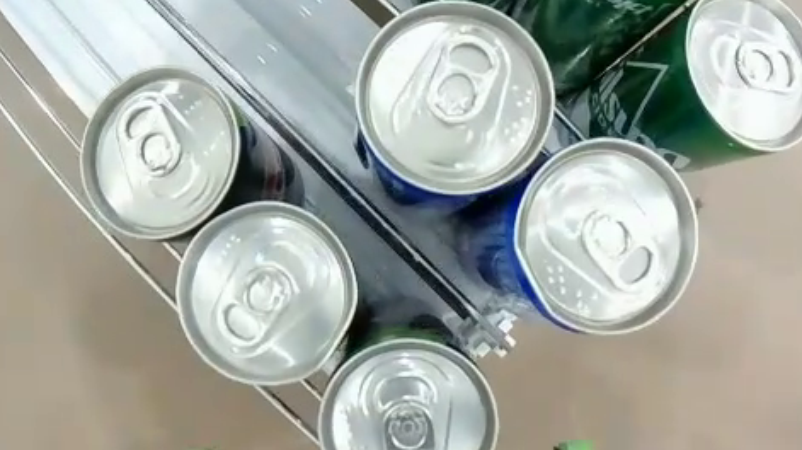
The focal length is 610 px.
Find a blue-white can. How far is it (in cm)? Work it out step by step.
Location: (453, 91)
Endpoints: (361, 143), (543, 57)
Size in pixels = sqrt((543 - 361)^2 + (143 - 57)^2) = 201 px
Physical size ≈ 5.3 cm
Depth = focal length * physical size / size in pixels = 610 * 5.3 / 201 = 16.1 cm
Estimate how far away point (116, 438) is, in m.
0.300
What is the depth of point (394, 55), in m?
0.155
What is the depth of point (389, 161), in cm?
15.3
